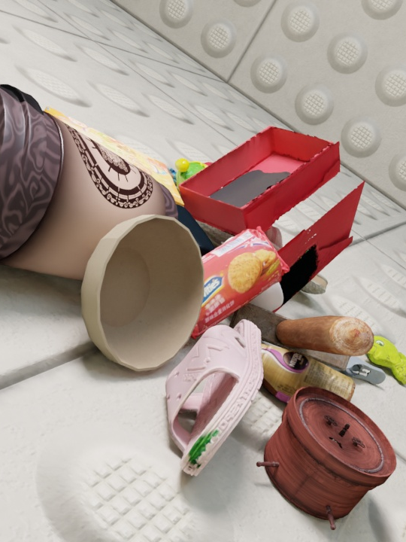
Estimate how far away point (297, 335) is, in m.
0.730
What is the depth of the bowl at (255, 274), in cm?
91.9
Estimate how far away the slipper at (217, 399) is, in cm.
65.6
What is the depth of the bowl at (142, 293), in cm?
67.9
